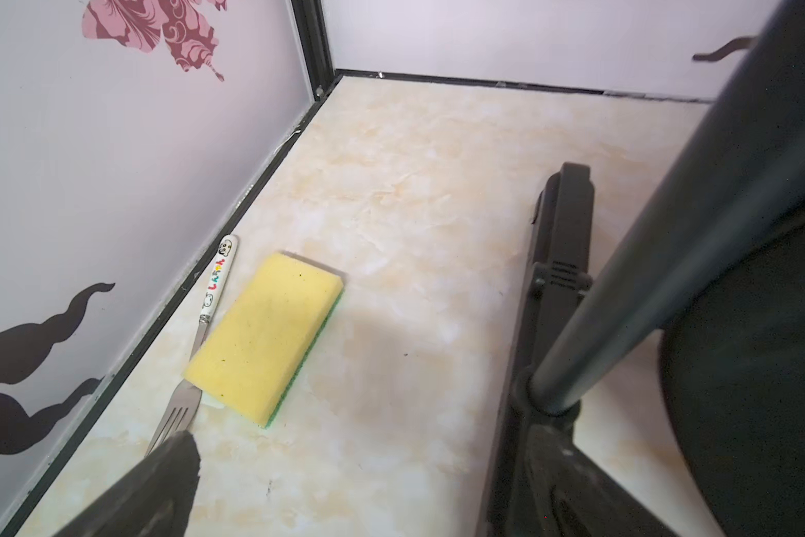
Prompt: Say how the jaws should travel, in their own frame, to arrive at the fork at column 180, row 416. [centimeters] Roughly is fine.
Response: 13 cm left; 12 cm down; 11 cm forward

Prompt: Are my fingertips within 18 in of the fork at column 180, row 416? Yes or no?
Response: yes

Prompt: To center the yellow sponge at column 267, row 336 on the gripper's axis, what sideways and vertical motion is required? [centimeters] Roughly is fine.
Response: 7 cm left; 8 cm down

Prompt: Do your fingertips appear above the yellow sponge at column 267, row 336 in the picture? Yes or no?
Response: no

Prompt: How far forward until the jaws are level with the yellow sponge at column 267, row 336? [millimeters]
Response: 145 mm

